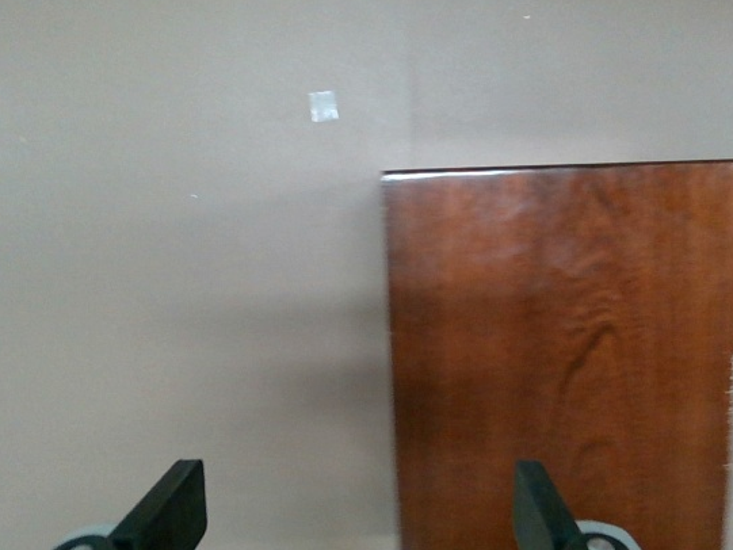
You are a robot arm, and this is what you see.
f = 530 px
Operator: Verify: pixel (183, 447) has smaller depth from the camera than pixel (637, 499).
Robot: No.
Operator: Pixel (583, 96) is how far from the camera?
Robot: 54.2 centimeters.
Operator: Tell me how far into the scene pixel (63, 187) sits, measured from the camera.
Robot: 56.6 centimeters.
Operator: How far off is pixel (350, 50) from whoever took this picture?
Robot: 53.9 centimeters.
